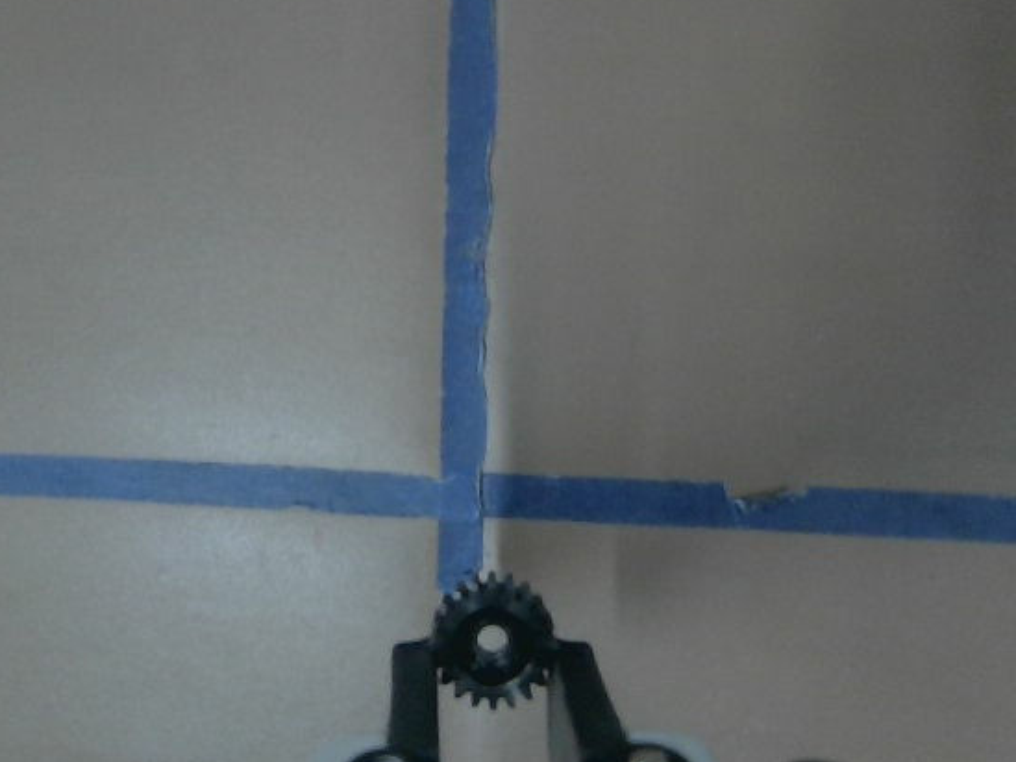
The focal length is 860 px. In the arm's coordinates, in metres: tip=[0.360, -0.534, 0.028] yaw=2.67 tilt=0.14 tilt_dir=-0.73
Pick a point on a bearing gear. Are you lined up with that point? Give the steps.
Bearing gear: pixel (485, 648)
Spot straight below the gripper: (490, 696)
Offset right in the picture: about -0.001 m
Offset up in the picture: about 0.009 m
Picture right, in the arm's axes = (cos(yaw), sin(yaw)) = (cos(2.67), sin(2.67)) = (-0.891, 0.454)
Picture up, in the arm's axes = (-sin(yaw), cos(yaw)) = (-0.454, -0.891)
Move = offset right * picture right + offset up * picture up = -0.001 * (-0.891, 0.454) + 0.009 * (-0.454, -0.891) = (-0.003, -0.008) m
Goal = tip + move = (0.360, -0.534) + (-0.003, -0.008) = (0.357, -0.542) m
Distance to move = sqrt((-0.003)^2 + (-0.008)^2) = 0.009 m
Lined up (within 0.02 m)? 0.009 < 0.02, so yes
